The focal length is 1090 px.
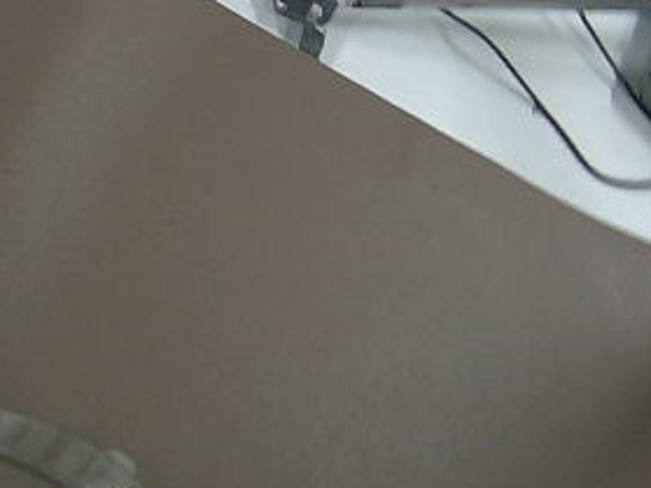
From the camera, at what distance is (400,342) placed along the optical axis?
406 mm

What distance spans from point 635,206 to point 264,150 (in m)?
0.35

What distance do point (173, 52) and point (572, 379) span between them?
20.3 centimetres

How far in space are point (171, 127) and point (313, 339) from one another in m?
0.10

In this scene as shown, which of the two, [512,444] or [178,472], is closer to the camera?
[178,472]

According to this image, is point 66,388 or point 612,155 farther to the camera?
point 612,155

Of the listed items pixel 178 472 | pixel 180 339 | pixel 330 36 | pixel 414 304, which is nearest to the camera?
pixel 178 472

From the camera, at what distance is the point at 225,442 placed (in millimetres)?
361

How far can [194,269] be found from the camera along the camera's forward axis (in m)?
0.39

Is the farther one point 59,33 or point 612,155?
point 612,155

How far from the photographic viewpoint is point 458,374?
408mm

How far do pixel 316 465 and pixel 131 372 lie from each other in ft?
0.23

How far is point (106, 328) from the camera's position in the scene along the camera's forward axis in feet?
1.21

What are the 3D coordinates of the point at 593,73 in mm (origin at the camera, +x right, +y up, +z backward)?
(181, 116, -758)

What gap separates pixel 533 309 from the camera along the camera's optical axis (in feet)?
1.44

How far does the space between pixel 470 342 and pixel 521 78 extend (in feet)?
1.16

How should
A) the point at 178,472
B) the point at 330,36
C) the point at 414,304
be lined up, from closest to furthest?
the point at 178,472
the point at 414,304
the point at 330,36

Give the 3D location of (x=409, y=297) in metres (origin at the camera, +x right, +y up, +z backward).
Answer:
(0.031, -0.020, -0.419)

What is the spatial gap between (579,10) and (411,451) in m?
0.44

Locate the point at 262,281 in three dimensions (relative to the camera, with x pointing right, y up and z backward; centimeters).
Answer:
(-2.3, -1.4, -40.0)

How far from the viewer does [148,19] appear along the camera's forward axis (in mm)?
448

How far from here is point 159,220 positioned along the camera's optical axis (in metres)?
0.40

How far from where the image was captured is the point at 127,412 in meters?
0.35
